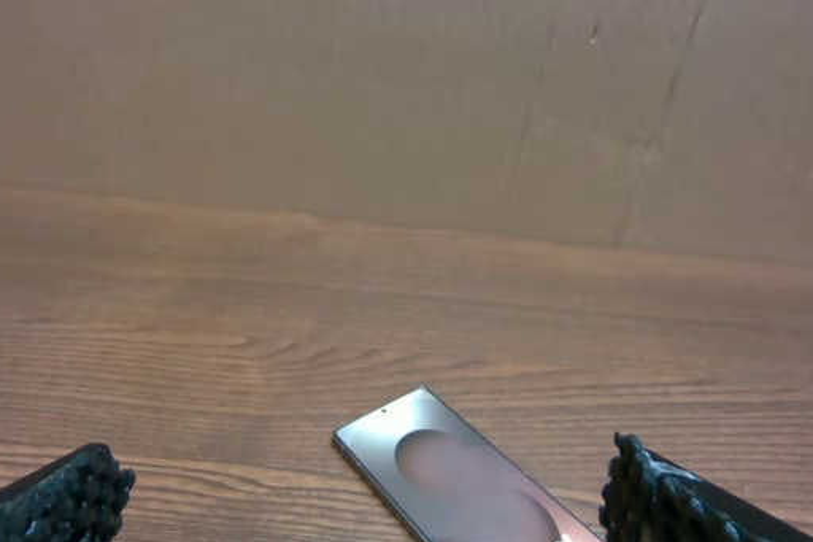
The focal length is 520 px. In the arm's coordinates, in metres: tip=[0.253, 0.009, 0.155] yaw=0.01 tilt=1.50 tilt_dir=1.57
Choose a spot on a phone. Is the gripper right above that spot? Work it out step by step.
Phone: pixel (489, 525)
Going straight down, the gripper lands: below the picture
Error right in the picture ~ 0.085 m
Error up in the picture ~ 0.106 m
Picture right, in the arm's axes = (cos(yaw), sin(yaw)) = (cos(0.01), sin(0.01)) = (1.000, 0.010)
Picture up, in the arm's axes = (-sin(yaw), cos(yaw)) = (-0.010, 1.000)
Move = error right * picture right + error up * picture up = 0.085 * (1.000, 0.010) + 0.106 * (-0.010, 1.000) = (0.084, 0.107) m
Target = tip + move = (0.253, 0.009) + (0.084, 0.107) = (0.337, 0.116) m
Distance to move = sqrt(0.084**2 + 0.107**2) = 0.136 m
Lined up (within 0.02 m)? 0.136 >= 0.02, so no
